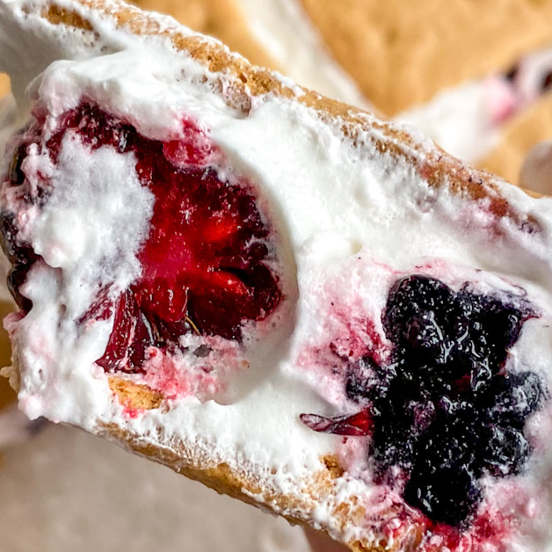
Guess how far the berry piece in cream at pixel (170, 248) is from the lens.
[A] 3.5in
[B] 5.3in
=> B
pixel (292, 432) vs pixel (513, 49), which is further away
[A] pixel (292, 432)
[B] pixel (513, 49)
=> B
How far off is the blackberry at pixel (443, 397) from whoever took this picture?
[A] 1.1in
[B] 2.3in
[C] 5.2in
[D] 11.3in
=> C
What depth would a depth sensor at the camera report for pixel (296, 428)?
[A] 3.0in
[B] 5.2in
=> B
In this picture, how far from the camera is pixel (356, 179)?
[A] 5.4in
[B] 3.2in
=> A
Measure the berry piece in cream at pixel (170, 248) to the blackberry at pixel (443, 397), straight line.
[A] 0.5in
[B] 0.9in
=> B
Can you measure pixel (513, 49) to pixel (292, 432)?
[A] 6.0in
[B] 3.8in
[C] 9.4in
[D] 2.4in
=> B
